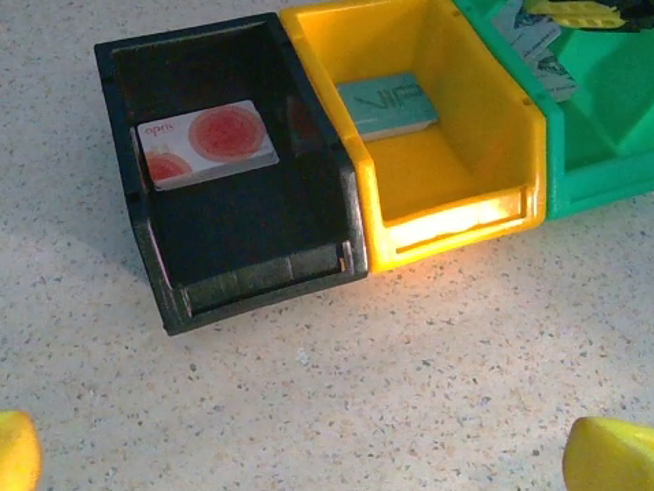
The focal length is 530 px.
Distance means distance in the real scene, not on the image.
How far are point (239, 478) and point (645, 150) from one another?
0.326m

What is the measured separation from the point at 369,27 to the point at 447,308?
0.204 meters

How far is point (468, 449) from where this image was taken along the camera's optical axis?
11.56 inches

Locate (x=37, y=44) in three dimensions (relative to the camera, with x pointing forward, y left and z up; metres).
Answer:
(0.431, 0.244, 0.170)

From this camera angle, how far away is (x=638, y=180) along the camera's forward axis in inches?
14.24

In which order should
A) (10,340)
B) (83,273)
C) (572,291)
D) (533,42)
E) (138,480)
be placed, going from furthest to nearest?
1. (533,42)
2. (572,291)
3. (83,273)
4. (10,340)
5. (138,480)

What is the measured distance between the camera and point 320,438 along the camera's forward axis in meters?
0.289

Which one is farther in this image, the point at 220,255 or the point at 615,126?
the point at 615,126

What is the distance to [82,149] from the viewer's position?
37.8 centimetres

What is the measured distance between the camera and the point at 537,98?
32.8 cm

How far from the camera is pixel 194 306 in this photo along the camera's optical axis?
283 millimetres

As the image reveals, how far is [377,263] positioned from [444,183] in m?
0.106

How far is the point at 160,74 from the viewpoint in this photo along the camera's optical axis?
0.346m

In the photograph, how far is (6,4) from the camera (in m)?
0.454

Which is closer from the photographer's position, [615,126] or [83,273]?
[83,273]

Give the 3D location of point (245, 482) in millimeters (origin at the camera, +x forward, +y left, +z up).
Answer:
(274, 43, -124)

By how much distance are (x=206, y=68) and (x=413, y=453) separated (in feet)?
0.897

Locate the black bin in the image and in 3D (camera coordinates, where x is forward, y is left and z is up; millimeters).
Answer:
(251, 281), at (291, 42, -20)
